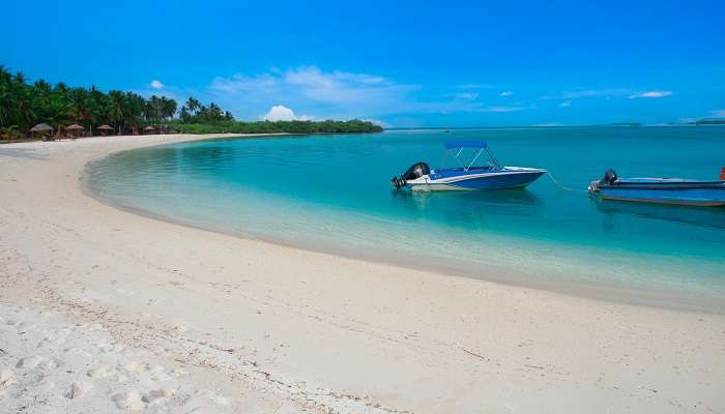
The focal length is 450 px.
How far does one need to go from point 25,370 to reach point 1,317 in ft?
5.48

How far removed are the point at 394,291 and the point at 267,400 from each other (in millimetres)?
3727

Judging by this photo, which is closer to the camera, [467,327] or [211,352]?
[211,352]

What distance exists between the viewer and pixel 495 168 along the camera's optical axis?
22875 mm

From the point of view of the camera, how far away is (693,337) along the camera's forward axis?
5.74m

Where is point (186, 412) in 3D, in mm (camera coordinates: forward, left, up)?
(3457, 1362, -1595)

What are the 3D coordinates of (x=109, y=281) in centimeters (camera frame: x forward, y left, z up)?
(693, 394, -115)

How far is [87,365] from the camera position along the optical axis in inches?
160

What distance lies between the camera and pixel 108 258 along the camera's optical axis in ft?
27.2

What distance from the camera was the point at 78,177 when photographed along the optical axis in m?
23.4

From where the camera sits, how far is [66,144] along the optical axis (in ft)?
160

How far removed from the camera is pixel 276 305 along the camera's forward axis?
20.5 ft

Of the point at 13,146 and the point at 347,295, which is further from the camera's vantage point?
the point at 13,146

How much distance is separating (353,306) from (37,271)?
5122 mm

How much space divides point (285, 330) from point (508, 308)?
3.30 meters

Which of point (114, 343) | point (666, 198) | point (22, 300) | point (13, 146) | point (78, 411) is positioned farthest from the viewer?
point (13, 146)

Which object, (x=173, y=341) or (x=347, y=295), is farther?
(x=347, y=295)

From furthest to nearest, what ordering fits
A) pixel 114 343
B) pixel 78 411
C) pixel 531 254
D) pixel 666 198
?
pixel 666 198 > pixel 531 254 > pixel 114 343 > pixel 78 411

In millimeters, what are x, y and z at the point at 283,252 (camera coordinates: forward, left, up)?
(9750, 1734, -986)

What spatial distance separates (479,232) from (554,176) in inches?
766

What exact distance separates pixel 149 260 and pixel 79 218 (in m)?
5.19

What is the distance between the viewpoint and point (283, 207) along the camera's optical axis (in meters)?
17.2

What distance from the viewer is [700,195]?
17.3 m
